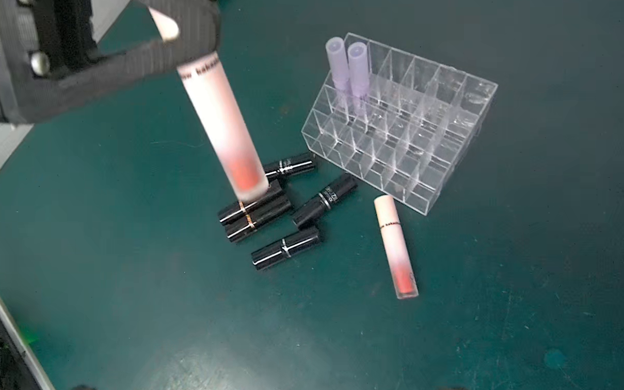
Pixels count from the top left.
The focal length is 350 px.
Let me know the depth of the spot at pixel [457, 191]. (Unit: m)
About 0.367 metres.
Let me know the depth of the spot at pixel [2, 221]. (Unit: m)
About 0.483 metres.
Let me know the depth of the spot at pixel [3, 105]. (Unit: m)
About 0.114 metres.
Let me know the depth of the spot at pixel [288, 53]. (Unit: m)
About 0.482 metres.
